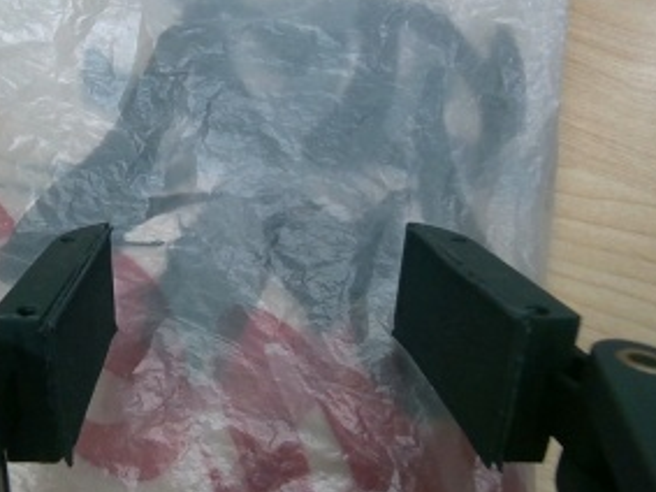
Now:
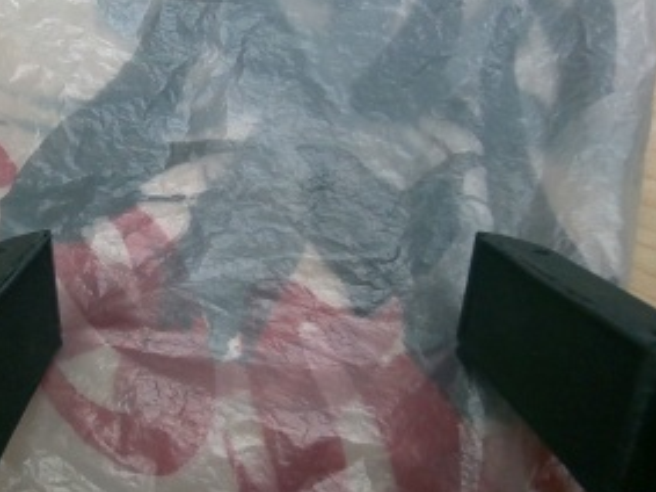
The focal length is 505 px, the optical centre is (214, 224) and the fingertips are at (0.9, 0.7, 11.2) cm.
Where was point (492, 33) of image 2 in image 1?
[423, 85]
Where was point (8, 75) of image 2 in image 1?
[6, 145]
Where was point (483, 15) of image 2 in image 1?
[415, 70]
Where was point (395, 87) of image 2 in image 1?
[340, 135]
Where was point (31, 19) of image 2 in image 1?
[27, 98]
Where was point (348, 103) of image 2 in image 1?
[300, 152]
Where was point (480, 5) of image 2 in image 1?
[413, 62]
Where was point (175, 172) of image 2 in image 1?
[153, 222]
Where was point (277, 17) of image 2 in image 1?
[235, 84]
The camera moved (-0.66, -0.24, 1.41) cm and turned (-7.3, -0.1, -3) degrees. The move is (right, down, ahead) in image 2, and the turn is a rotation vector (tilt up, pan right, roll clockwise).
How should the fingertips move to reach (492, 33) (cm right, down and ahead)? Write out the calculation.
Same point in image 1: (423, 85)
Lens distortion: small
With the camera's turn undone = (423, 85) rotated by (7.3, 0.1, 3) degrees = (442, 25)
Parallax in x = 442 − 492 = -50 px
Pixels from centre = 442 − 214 = 228 px
Depth = (focal length × move right − pixels from centre × move ahead) / parallax = (505 × (-0.66) − 228 × 1.41) / (-50) = (-333.3 − 321.48) / (-50) = -654.78 / (-50) = 13.1 cm
Right of the camera = (x − centre x) × depth / focal length = (492 − 214) × 13.1 / 505 = 7.2 cm
Down from the camera = (y − centre y) × depth / focal length = (33 − 224) × 13.1 / 505 = -5.0 cm
From the fingertips = (right, down, depth) − fingertips = (7.2, -5.0, 13.1) − (0.9, 0.7, 11.2) = (6.3, -5.7, 1.9) cm
If I closed now, would that point be between the fingertips? no
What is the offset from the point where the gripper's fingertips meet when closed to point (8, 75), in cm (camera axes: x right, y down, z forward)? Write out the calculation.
Same point in image 1: (6, 145)
Lens distortion: small
With the camera's turn undone = (6, 145) rotated by (7.3, 0.1, 3) degrees = (7, 66)
Parallax in y = 66 − 75 = -9 px, too small to triangulate
Estimated depth ≈ 12.7 cm
Right of the camera = (x − centre x) × depth / focal length = (8 − 214) × 12.7 / 505 = -5.2 cm
Down from the camera = (y − centre y) × depth / focal length = (75 − 224) × 12.7 / 505 = -3.7 cm
From the fingertips = (right, down, depth) − fingertips = (-5.2, -3.7, 12.7) − (0.9, 0.7, 11.2) = (-6.1, -4.4, 1.5) cm
If I closed now, would that point be between the fingertips? no
